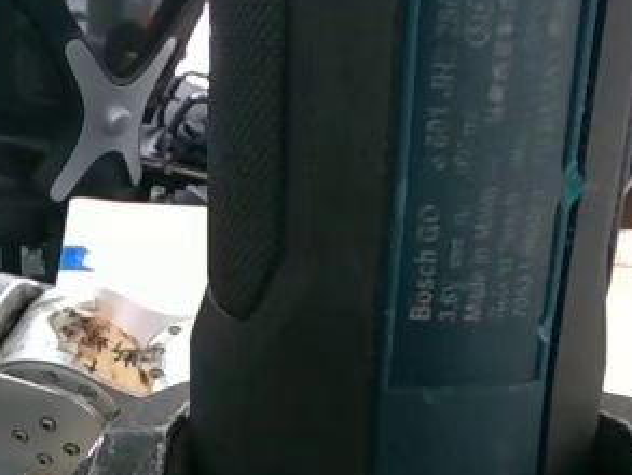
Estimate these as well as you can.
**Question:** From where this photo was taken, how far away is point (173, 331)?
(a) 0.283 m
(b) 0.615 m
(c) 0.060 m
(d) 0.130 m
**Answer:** a

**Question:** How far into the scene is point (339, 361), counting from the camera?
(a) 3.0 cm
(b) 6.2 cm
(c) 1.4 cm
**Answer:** b

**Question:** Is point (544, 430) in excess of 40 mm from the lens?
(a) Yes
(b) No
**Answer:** a

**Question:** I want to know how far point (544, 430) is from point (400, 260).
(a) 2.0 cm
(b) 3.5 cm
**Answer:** a

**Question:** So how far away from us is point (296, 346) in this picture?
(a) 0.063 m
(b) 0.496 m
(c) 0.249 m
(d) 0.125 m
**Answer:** a

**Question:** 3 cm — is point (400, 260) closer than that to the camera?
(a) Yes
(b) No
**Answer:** b

